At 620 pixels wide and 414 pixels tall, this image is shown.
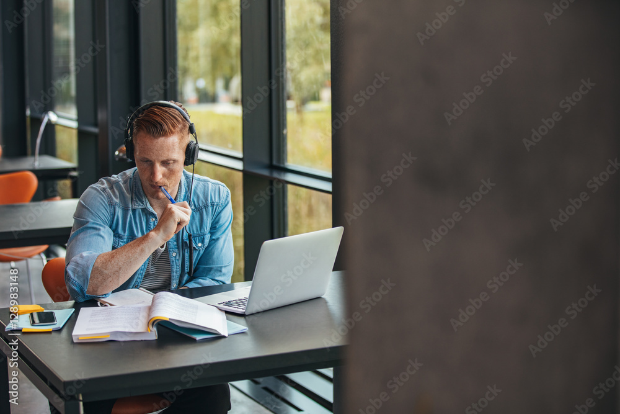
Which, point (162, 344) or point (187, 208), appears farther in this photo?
point (187, 208)

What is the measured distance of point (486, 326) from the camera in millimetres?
406

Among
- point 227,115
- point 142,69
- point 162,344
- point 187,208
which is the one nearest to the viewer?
point 162,344

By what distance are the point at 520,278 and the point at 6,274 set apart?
17.9 feet

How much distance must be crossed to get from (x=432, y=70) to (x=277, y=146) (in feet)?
10.1

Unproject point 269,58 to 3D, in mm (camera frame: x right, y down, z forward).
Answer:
(-210, -766, 3338)

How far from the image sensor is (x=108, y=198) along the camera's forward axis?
1.98 m

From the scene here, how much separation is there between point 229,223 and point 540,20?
1.81m

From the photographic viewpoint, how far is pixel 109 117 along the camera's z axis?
15.4 feet

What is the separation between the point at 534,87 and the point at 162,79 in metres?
4.50

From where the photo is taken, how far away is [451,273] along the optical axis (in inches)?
15.6

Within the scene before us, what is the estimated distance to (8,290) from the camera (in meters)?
4.64

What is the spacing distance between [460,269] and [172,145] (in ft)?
5.53

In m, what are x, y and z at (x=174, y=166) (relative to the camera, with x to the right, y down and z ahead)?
(-0.42, -0.13, 2.00)

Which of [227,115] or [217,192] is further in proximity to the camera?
[227,115]

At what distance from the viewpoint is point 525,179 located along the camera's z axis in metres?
0.40

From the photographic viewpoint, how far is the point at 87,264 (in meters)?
1.78

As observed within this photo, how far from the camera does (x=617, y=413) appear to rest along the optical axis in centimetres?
45

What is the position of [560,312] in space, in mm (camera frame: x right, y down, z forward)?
(168, 71, 433)

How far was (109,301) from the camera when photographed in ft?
5.55

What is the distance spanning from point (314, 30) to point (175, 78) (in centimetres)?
189

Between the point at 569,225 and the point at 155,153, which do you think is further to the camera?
the point at 155,153

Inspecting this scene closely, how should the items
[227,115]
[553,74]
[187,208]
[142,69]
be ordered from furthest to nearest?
[142,69] → [227,115] → [187,208] → [553,74]
